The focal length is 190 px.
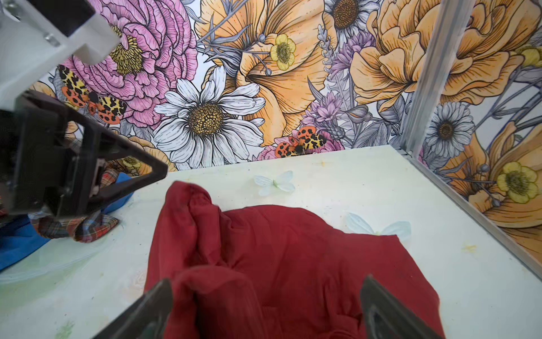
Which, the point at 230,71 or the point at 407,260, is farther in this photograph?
the point at 230,71

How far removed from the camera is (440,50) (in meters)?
0.416

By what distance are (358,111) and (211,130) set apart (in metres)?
0.410

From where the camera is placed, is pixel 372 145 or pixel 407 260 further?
pixel 372 145

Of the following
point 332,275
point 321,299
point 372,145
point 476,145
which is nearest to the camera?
point 321,299

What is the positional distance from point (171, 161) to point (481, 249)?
28.16 inches

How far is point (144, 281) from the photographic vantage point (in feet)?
1.037

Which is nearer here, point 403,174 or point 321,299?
point 321,299

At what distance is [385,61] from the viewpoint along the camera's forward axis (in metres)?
0.448

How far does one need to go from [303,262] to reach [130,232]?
370mm

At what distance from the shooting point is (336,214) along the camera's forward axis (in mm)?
372

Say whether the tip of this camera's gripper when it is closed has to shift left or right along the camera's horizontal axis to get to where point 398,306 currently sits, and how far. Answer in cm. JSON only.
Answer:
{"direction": "right", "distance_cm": 5.1}

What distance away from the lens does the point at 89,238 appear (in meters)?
0.397

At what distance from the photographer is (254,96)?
491 mm

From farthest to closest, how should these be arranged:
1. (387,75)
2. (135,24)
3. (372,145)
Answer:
(372,145) → (387,75) → (135,24)

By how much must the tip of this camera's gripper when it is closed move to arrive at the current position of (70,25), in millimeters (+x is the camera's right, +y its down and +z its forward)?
(-131, -149, 35)

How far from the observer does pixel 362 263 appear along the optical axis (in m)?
0.286

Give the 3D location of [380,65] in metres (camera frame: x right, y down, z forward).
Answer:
(0.273, -0.254, 0.452)

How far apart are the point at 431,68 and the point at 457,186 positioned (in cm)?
26.1

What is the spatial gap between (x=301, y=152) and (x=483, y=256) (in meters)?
0.414

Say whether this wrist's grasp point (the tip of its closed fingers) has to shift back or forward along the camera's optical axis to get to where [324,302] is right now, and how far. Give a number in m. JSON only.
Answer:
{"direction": "forward", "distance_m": 0.159}

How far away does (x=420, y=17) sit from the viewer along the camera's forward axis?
40.5 centimetres

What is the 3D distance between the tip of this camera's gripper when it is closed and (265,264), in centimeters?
21.6

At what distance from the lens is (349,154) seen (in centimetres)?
52.7

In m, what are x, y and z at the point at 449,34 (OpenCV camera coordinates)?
(0.385, -0.284, 0.397)

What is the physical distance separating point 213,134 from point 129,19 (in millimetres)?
284

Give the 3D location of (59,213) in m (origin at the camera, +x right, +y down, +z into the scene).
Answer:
(-0.143, 0.022, 0.131)
